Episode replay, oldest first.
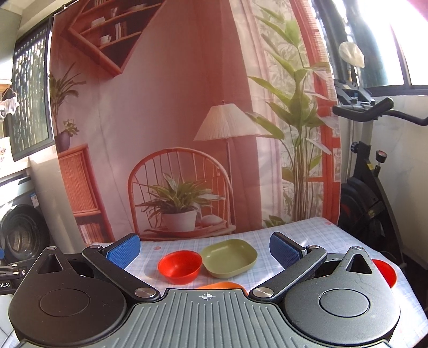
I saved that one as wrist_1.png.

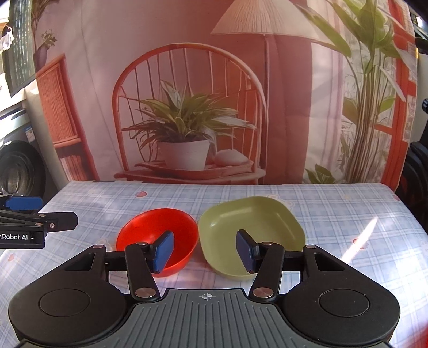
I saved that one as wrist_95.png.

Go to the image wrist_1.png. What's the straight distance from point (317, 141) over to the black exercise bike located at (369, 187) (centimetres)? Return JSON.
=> {"answer_cm": 33.5}
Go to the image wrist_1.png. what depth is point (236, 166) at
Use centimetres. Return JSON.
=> {"answer_cm": 74.6}
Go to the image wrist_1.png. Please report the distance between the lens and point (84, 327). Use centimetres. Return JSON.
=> {"answer_cm": 3.5}
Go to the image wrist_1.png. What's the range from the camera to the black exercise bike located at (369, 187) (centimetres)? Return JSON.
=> {"answer_cm": 66.5}
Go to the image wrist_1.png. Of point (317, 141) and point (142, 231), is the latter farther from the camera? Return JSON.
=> {"answer": true}
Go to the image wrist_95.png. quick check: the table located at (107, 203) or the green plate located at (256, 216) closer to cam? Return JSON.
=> {"answer": "green plate"}
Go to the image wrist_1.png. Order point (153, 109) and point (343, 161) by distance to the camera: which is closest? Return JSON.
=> {"answer": "point (153, 109)"}
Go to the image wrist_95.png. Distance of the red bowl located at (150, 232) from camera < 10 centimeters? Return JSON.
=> {"answer": false}
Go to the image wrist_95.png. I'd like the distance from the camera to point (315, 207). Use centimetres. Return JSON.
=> {"answer_cm": 34.3}
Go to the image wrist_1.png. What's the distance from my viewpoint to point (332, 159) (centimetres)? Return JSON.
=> {"answer_cm": 72.8}
